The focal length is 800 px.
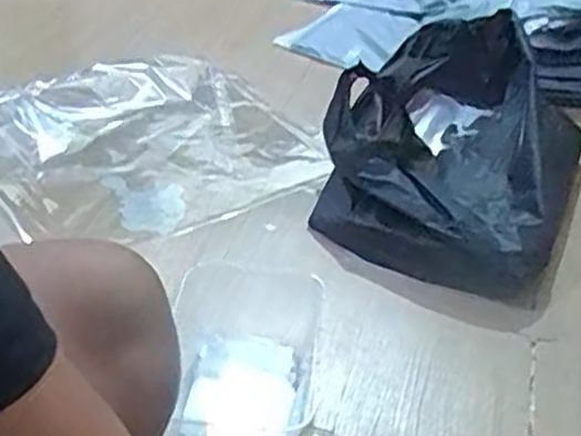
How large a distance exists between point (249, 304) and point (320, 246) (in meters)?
0.129

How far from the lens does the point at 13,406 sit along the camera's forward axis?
0.320 meters

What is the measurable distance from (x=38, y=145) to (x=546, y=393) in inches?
25.07

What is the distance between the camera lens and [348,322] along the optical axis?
2.466 ft

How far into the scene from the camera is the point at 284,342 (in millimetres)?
707

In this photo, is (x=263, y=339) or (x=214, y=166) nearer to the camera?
(x=263, y=339)

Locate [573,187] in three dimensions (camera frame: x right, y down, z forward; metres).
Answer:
(0.370, -0.040, 1.045)

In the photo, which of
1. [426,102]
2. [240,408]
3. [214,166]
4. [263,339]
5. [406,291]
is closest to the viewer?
[240,408]

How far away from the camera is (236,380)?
659 millimetres

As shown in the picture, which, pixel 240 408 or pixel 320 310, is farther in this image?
pixel 320 310

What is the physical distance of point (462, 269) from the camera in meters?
0.781

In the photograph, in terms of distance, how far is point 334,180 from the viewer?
2.791ft

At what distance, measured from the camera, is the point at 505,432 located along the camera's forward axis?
2.134 feet

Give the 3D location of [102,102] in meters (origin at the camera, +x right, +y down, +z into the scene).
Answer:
(-0.247, -0.152, 1.050)

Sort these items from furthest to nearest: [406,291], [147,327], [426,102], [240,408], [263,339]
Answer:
[426,102] → [406,291] → [263,339] → [240,408] → [147,327]

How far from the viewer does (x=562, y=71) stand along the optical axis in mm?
1153

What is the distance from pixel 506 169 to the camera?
89.2 cm

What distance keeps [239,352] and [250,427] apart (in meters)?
0.088

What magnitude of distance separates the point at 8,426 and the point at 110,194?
59.8 cm

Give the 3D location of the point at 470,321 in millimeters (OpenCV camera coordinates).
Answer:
(170, 98, 758)

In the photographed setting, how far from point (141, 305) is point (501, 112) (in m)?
0.627

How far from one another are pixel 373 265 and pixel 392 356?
127 millimetres

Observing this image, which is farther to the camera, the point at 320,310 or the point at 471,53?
the point at 471,53
